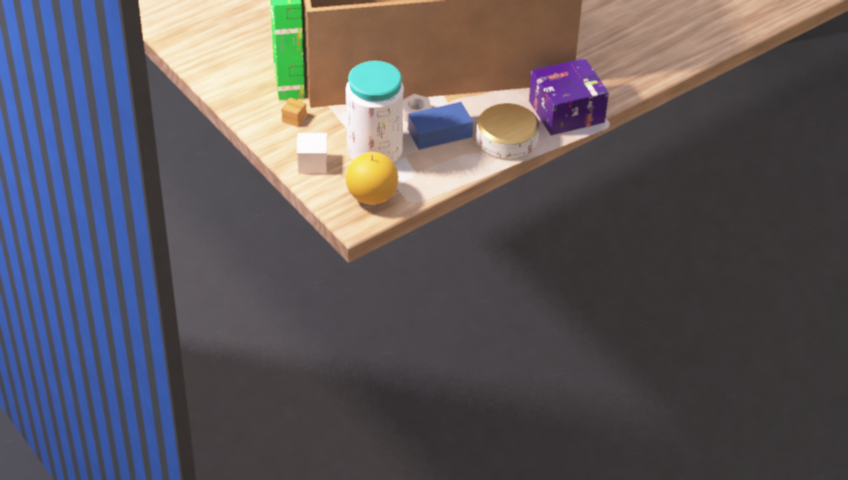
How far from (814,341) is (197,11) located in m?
1.385

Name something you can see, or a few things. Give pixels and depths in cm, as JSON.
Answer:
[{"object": "block", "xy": [440, 125], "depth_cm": 233.4}]

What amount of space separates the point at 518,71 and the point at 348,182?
0.336 metres

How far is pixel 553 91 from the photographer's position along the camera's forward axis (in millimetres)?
2347

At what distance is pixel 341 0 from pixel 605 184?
3.625 ft

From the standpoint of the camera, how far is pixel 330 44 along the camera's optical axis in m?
2.324

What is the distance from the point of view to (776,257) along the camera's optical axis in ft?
11.109

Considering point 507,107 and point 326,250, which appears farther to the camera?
point 326,250

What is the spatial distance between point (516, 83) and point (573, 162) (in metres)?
1.155

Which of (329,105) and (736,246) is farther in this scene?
(736,246)

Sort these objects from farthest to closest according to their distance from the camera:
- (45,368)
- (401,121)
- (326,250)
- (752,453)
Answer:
(326,250)
(752,453)
(45,368)
(401,121)

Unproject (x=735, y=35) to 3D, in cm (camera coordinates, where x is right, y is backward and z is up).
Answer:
(46.4, -253.7, 30.5)

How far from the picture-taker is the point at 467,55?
2378 millimetres

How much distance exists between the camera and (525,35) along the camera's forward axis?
2.370 meters

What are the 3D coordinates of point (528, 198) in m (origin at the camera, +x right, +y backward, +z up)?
(0.214, -3.489, 0.085)

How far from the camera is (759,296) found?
10.859 feet

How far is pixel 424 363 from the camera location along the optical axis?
317.0cm

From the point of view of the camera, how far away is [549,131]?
2.368 metres
